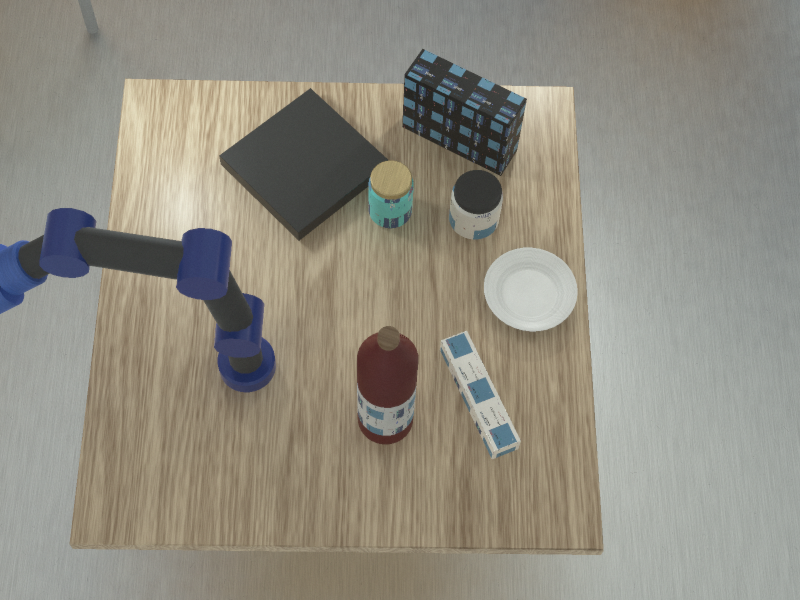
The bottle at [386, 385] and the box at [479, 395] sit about 0.26 m from each other.
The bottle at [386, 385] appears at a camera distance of 1.84 m.
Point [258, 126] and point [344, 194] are 0.20 m apart.
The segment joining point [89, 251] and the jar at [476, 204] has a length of 0.65 m.
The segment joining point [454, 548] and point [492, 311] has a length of 0.39 m.
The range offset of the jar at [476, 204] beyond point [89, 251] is 0.33 m.
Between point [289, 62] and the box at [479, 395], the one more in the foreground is the box at [479, 395].
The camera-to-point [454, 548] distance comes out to 1.98 m.
